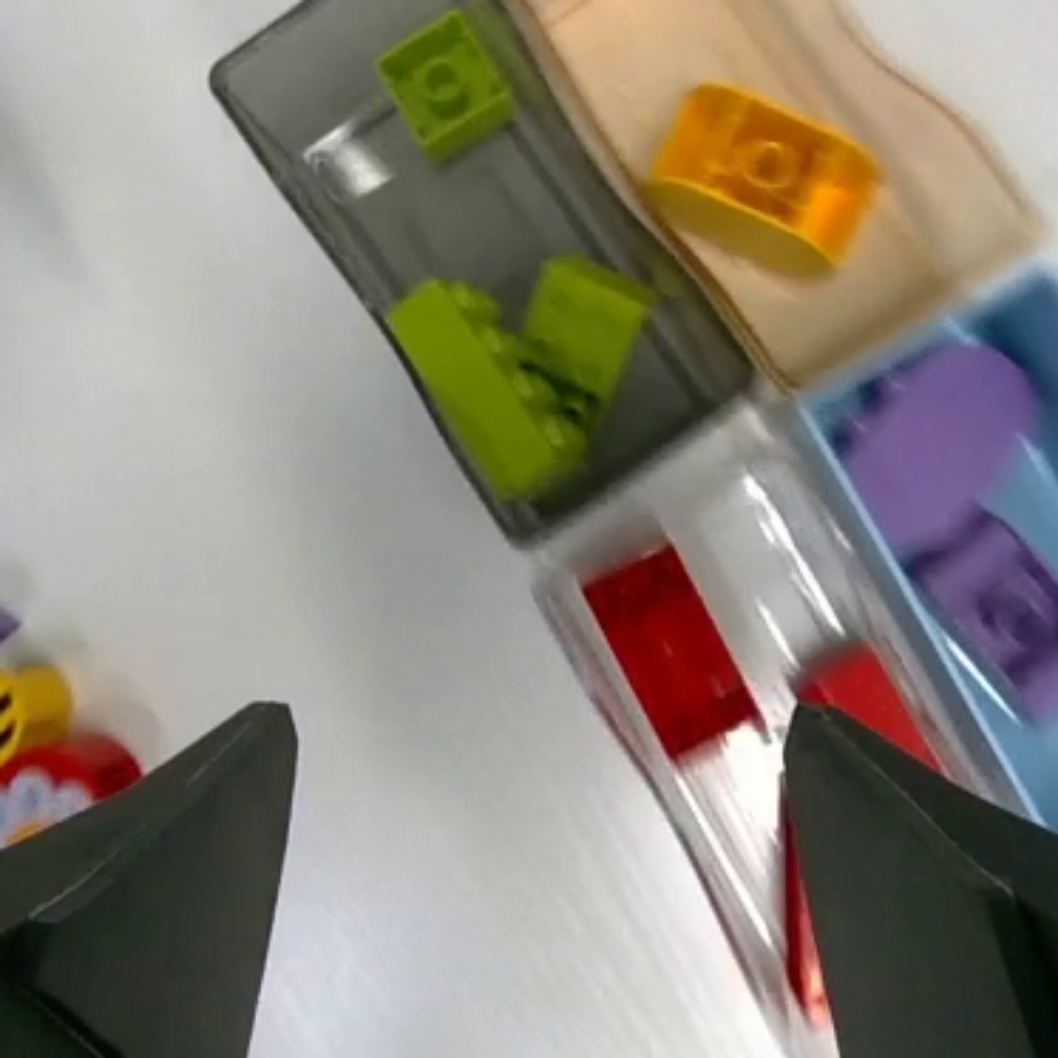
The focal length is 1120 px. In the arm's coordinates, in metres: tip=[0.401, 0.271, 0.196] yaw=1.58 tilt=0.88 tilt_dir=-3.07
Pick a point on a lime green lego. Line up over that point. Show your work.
Lime green lego: pixel (455, 97)
Spot straight below the gripper: (594, 648)
Gap right in the picture ~ -0.040 m
Gap up in the picture ~ 0.169 m
Picture right, in the arm's axes = (cos(yaw), sin(yaw)) = (cos(1.58), sin(1.58)) = (-0.009, 1.000)
Picture up, in the arm's axes = (-sin(yaw), cos(yaw)) = (-1.000, -0.009)
Move = gap right * picture right + gap up * picture up = -0.040 * (-0.009, 1.000) + 0.169 * (-1.000, -0.009) = (-0.169, -0.042) m
Goal = tip + move = (0.401, 0.271) + (-0.169, -0.042) = (0.232, 0.229) m
Length of the move = sqrt((-0.169)**2 + (-0.042)**2) = 0.174 m
Lined up to begin with (within 0.02 m)? 0.174 >= 0.02, so no
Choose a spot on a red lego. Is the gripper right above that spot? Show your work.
Red lego: pixel (656, 622)
Spot straight below the gripper: (594, 648)
Gap right in the picture ~ 0.020 m
Gap up in the picture ~ 0.009 m
Picture right, in the arm's axes = (cos(yaw), sin(yaw)) = (cos(1.58), sin(1.58)) = (-0.009, 1.000)
Picture up, in the arm's axes = (-sin(yaw), cos(yaw)) = (-1.000, -0.009)
Move = gap right * picture right + gap up * picture up = 0.020 * (-0.009, 1.000) + 0.009 * (-1.000, -0.009) = (-0.009, 0.020) m
Goal = tip + move = (0.401, 0.271) + (-0.009, 0.020) = (0.392, 0.291) m
Length of the move = sqrt((-0.009)**2 + 0.020**2) = 0.022 m
Lined up (within 0.02 m)? 0.022 >= 0.02, so no
